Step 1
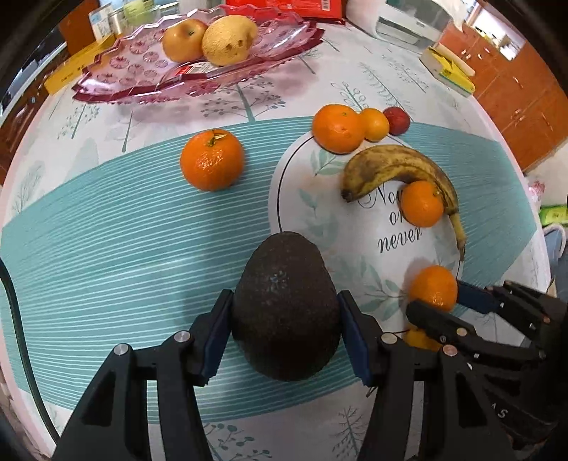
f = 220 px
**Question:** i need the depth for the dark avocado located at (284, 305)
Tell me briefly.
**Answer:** Estimated at 8.8 cm.

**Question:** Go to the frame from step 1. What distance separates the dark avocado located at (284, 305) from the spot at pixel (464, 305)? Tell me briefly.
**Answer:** About 15.0 cm apart.

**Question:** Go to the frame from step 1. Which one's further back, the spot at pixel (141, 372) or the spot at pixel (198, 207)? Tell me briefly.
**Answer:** I'd go with the spot at pixel (198, 207).

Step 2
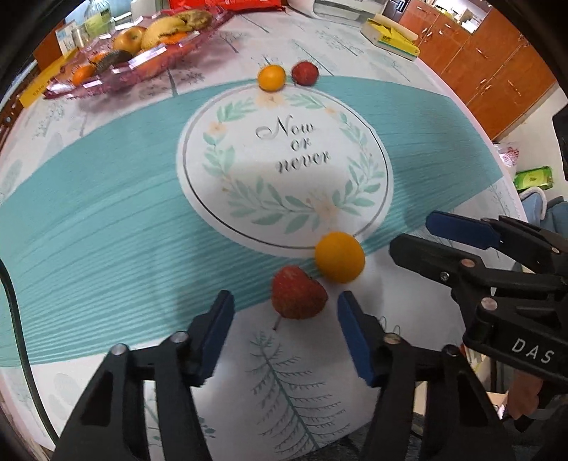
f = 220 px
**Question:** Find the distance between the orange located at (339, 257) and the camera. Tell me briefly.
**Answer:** Approximately 12.9 cm.

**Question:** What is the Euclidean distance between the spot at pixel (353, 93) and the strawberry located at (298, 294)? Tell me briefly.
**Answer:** About 26.4 cm.

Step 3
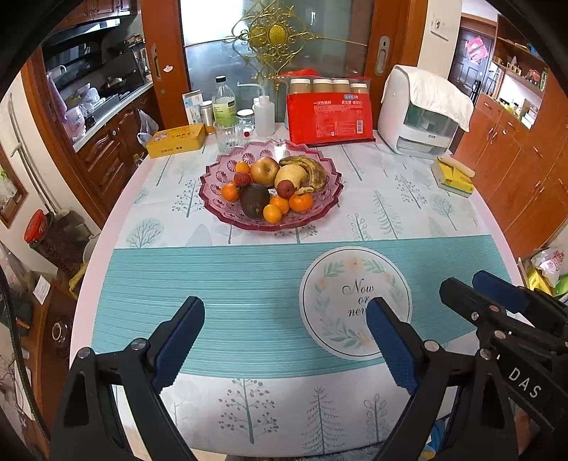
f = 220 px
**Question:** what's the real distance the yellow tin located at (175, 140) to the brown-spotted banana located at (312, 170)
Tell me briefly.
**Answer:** ~43.5 cm

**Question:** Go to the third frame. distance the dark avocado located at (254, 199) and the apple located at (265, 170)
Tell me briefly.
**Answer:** Best guess: 8.8 cm.

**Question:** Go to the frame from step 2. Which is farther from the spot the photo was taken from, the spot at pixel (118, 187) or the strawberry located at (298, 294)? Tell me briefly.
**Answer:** The spot at pixel (118, 187), by depth.

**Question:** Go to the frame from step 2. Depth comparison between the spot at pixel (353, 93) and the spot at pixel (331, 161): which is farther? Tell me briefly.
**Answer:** That would be the spot at pixel (353, 93).

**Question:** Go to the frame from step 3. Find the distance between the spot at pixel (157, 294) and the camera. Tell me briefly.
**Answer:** I'd say 33.3 cm.

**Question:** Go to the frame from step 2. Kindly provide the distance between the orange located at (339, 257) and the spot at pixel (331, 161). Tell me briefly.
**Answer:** approx 9.8 cm

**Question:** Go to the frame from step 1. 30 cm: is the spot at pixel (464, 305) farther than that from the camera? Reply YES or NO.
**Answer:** NO.

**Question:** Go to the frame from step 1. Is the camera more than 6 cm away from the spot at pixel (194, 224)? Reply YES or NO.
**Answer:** YES.

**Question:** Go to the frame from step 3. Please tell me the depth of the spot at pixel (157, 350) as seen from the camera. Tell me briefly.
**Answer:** That's 6.8 cm.

